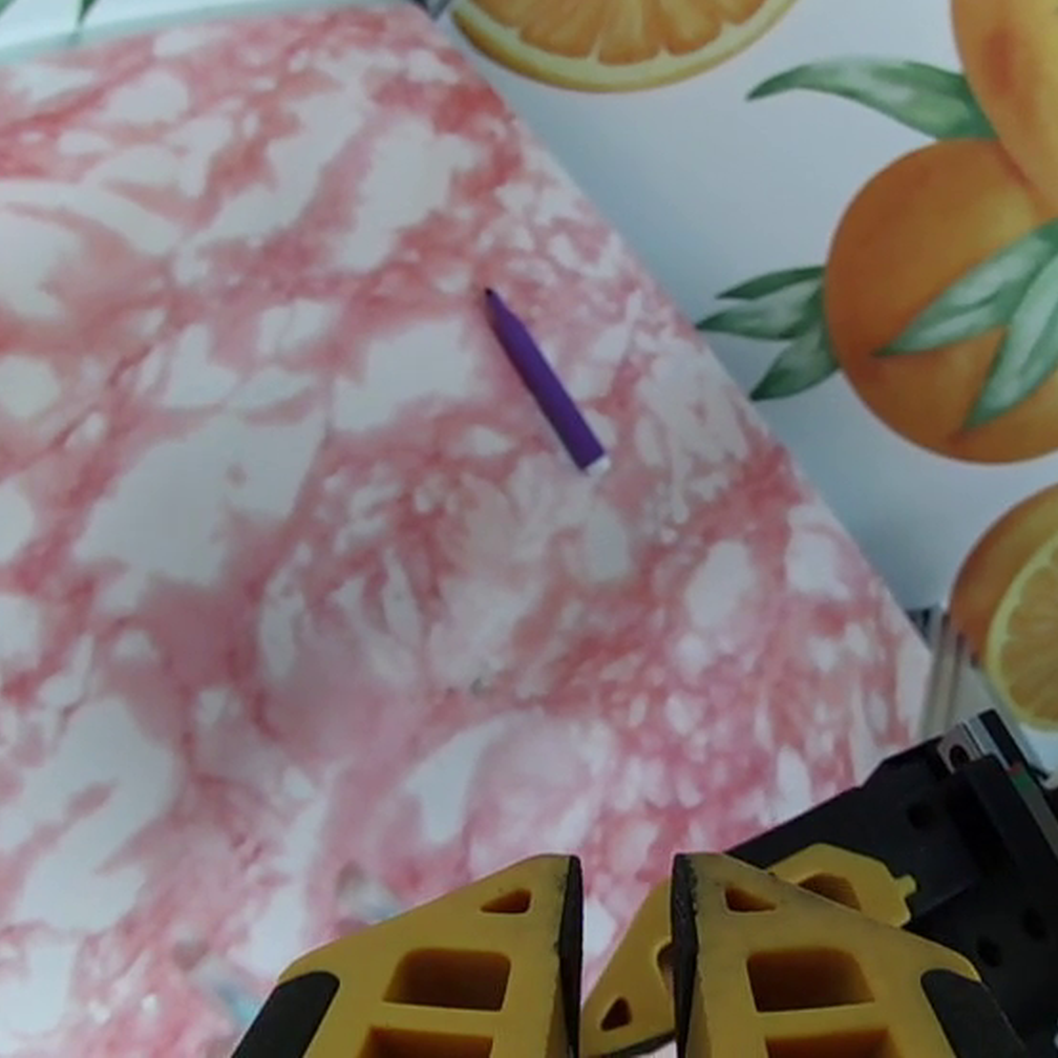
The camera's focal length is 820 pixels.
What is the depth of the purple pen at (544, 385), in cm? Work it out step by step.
True span: about 11.8 cm
Edges: (485, 294), (599, 470)
Apparent span = sqrt((599 - 485)^2 + (470 - 294)^2) = 210 px
Depth = focal length * true span / apparent span = 820 * 11.8 / 210 = 46.1 cm
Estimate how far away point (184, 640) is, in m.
0.253
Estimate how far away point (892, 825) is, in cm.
12.5
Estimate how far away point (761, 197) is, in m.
0.600
